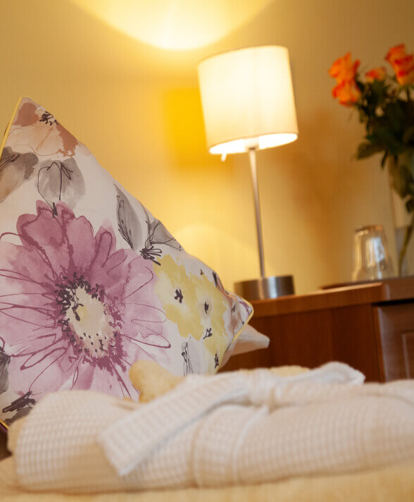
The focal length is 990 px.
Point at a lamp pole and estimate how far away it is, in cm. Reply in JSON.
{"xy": [257, 209], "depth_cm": 176.5}
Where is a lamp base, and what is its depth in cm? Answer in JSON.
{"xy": [265, 288], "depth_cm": 169.0}
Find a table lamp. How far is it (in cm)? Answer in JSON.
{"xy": [249, 126], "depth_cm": 165.5}
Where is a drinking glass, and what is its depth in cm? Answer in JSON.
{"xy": [371, 254], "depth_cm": 174.0}
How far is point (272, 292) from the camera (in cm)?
168.9
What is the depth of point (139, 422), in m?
0.846
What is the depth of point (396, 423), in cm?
82.8
